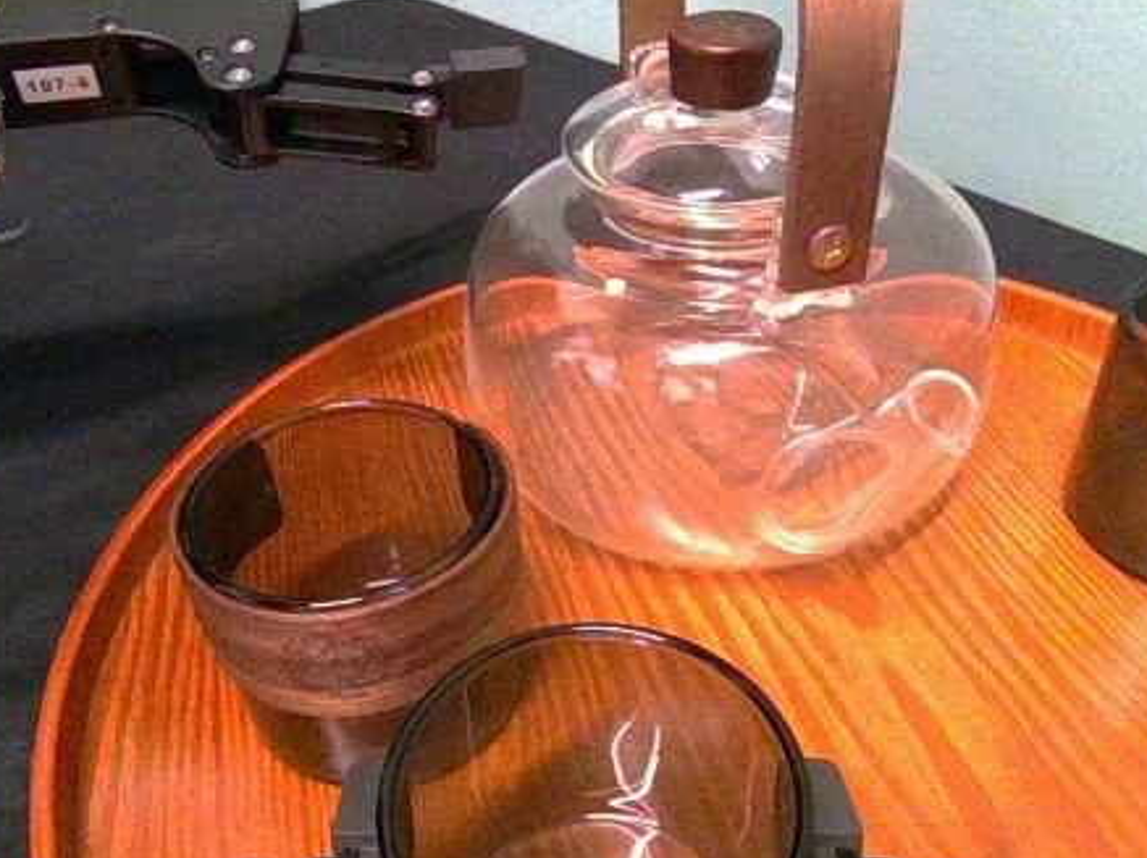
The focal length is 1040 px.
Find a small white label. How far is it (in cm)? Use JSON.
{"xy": [66, 85], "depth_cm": 24.8}
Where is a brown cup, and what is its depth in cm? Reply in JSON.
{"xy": [339, 565], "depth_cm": 26.7}
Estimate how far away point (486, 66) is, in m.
0.253
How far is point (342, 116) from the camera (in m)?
0.247
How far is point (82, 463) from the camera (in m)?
0.337
